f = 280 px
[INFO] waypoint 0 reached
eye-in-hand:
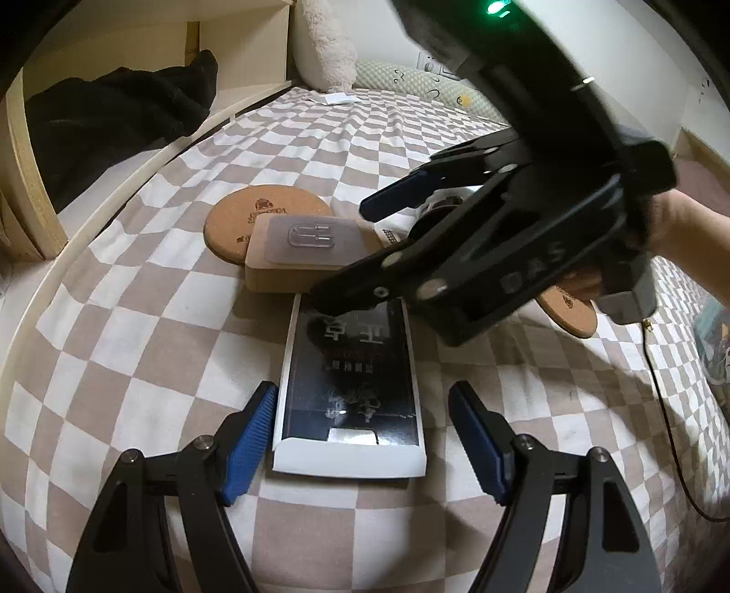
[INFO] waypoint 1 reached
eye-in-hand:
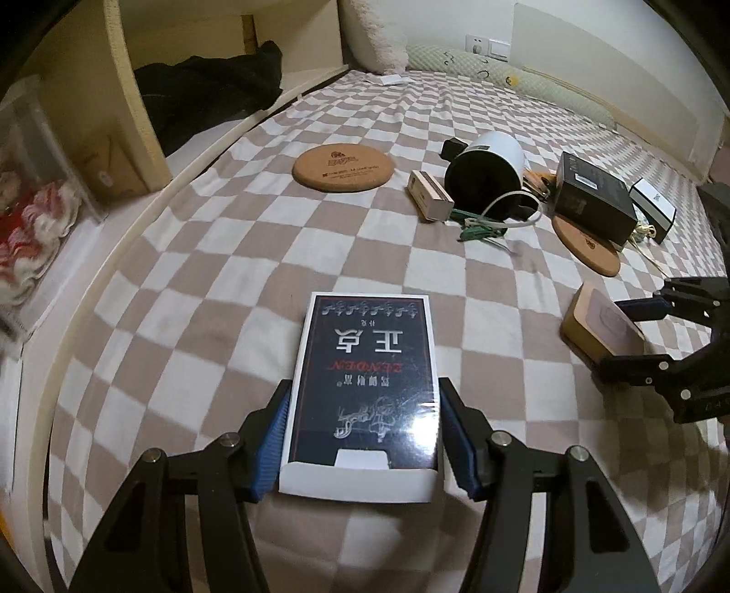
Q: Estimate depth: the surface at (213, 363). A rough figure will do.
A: Approximately 13 centimeters
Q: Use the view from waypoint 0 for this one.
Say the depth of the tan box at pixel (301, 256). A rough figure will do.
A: Approximately 13 centimeters
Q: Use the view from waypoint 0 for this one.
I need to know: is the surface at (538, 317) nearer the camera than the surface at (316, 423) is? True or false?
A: False
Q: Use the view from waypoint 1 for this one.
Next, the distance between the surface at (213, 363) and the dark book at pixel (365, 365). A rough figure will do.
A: Approximately 8 centimeters
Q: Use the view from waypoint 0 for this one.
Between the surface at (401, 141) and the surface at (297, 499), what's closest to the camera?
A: The surface at (297, 499)
